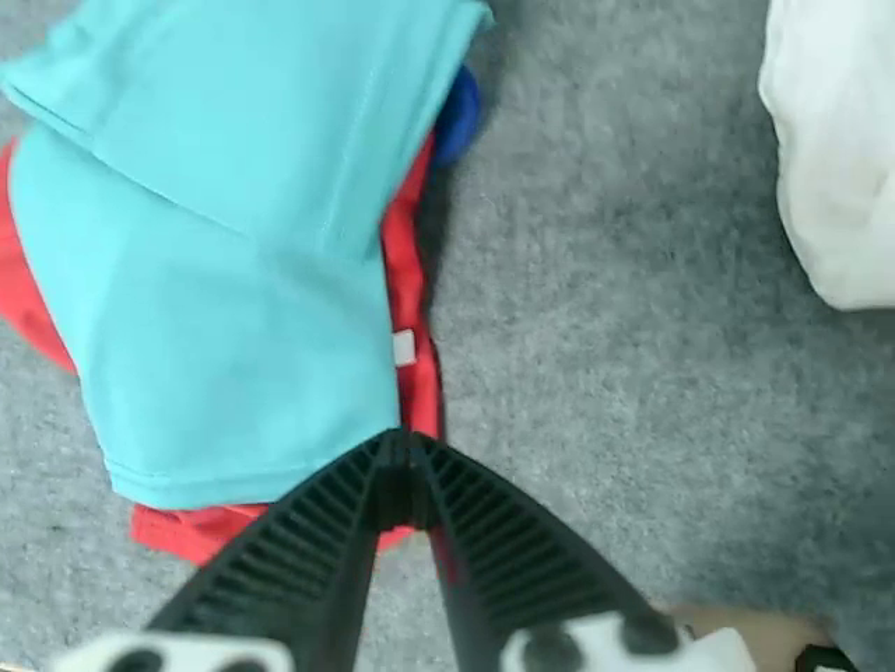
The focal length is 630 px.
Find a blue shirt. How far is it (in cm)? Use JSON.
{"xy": [460, 105], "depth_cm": 22.8}
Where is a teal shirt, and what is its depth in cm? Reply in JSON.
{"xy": [239, 268], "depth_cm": 21.4}
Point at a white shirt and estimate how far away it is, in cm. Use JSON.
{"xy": [839, 156], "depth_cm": 21.0}
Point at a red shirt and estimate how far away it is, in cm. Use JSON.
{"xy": [416, 329], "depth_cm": 25.3}
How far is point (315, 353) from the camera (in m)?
0.23
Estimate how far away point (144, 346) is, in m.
0.23
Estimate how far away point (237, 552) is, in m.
0.09
